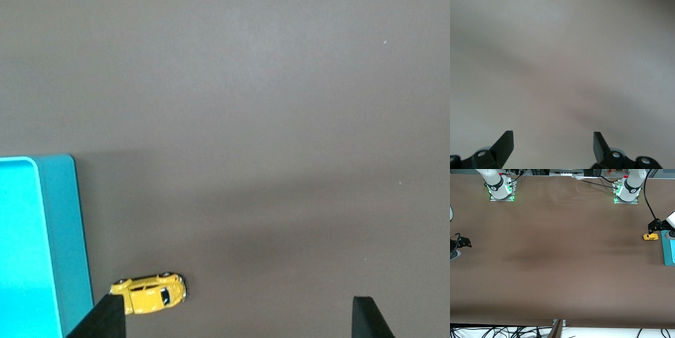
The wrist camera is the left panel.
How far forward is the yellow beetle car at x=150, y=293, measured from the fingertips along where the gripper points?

35.3 centimeters more.

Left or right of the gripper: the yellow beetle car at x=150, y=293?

left

